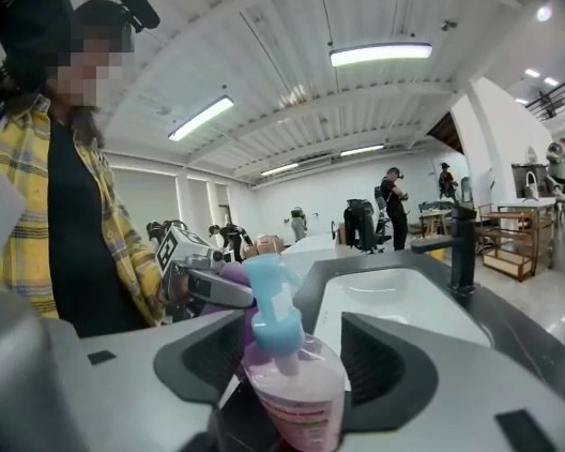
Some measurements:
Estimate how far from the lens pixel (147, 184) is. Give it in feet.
9.9
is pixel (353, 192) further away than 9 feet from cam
yes
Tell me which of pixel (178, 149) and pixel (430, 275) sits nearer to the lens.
pixel (430, 275)
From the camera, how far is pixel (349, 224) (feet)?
8.7
